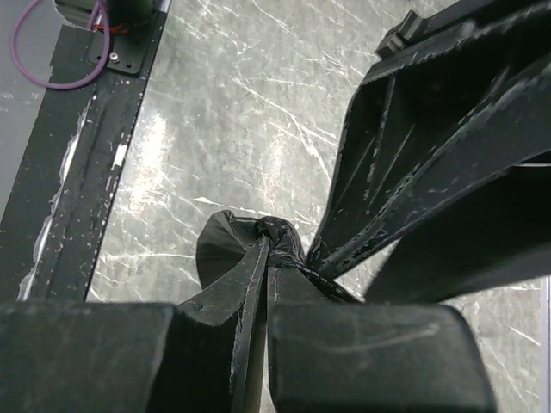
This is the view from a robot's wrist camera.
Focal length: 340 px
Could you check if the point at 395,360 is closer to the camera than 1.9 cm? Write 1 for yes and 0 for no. 0
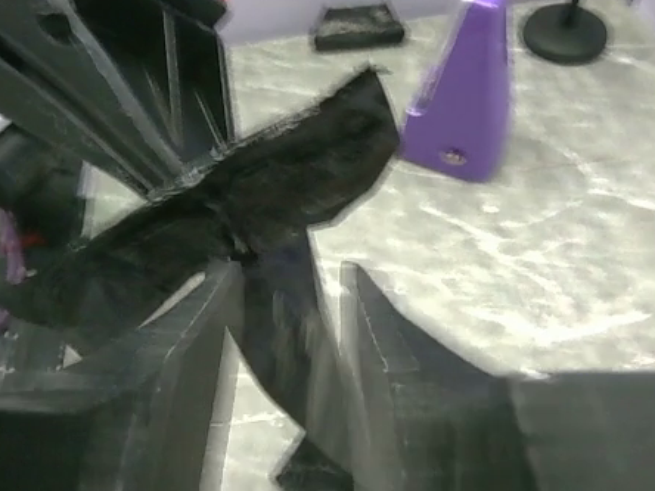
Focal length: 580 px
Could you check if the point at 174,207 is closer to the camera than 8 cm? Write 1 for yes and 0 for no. 0
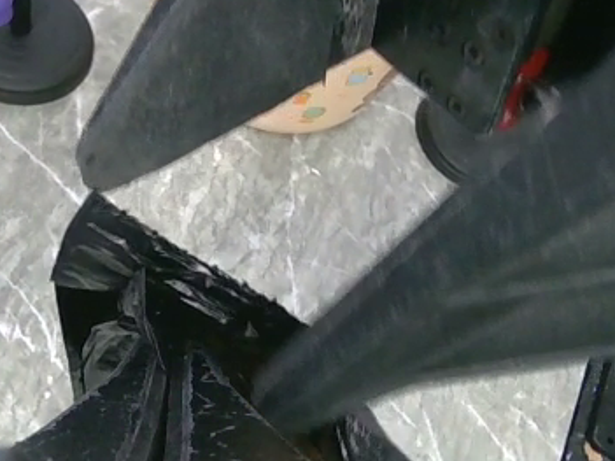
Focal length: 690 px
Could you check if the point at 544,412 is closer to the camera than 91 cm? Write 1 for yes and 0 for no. 1
